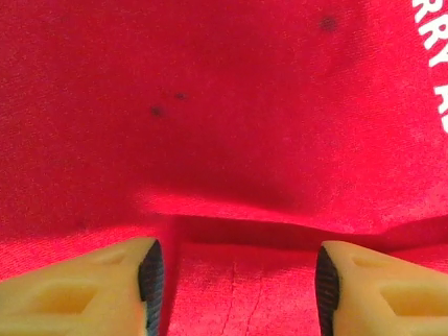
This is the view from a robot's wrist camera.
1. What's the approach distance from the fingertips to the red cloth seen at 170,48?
Approximately 0.012m.
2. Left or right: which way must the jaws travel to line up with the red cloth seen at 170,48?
Left.
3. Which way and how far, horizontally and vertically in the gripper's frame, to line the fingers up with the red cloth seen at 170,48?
0.014m left, 0.046m up.
